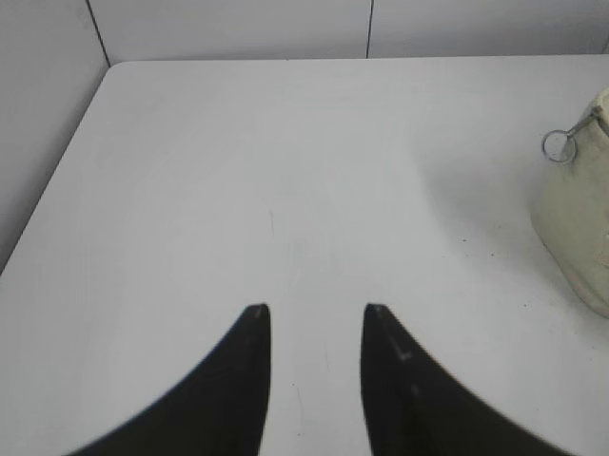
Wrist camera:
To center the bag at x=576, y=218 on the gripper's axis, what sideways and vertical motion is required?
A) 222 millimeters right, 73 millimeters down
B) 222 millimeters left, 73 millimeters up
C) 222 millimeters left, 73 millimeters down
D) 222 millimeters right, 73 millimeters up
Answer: A
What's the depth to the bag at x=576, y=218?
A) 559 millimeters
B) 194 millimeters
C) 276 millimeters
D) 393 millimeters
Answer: D
